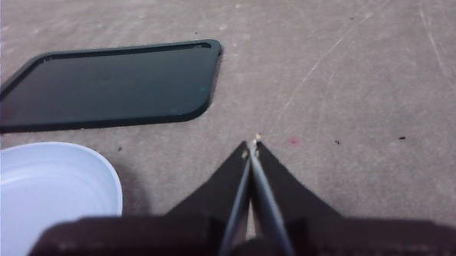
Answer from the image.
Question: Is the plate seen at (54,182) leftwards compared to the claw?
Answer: yes

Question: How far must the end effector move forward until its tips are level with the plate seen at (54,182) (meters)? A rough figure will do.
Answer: 0.13 m

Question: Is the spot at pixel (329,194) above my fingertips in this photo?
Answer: no

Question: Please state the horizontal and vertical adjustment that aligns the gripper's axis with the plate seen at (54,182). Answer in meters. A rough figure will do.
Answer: 0.17 m to the left; 0.12 m down

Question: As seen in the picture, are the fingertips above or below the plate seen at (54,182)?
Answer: above

